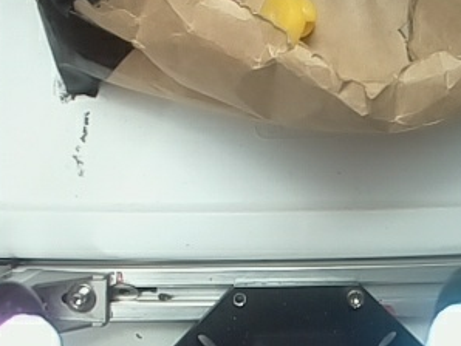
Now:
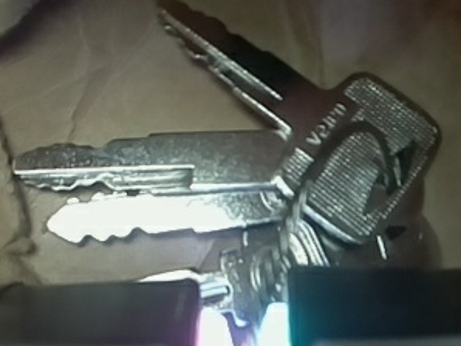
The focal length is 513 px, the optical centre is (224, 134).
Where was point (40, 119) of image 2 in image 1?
out of view
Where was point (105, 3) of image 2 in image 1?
out of view
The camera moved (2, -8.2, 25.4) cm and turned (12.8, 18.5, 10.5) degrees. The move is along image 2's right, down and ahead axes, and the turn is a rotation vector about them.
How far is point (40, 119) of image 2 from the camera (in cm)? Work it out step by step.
Same point in image 1: out of view, so can't triangulate
Depth ≈ 7.6 cm
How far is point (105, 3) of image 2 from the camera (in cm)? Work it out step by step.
Same point in image 1: out of view, so can't triangulate
Depth ≈ 8.1 cm
